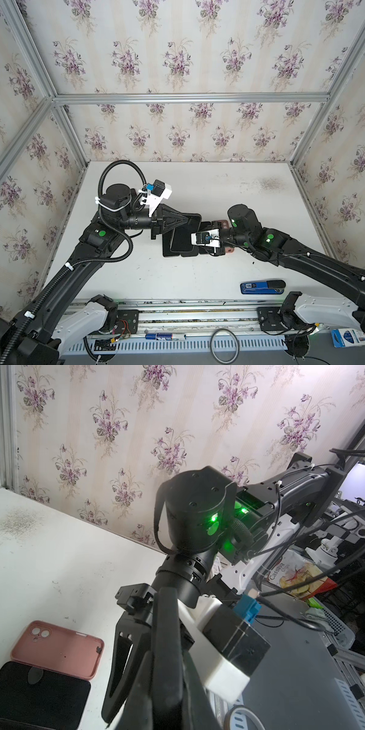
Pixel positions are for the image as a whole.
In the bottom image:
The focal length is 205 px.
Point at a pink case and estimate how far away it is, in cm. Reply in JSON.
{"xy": [57, 649], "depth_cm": 38.9}
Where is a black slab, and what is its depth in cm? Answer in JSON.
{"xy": [35, 693], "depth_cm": 32.6}
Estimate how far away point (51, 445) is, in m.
0.709
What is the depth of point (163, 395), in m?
0.614
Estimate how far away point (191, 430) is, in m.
0.649
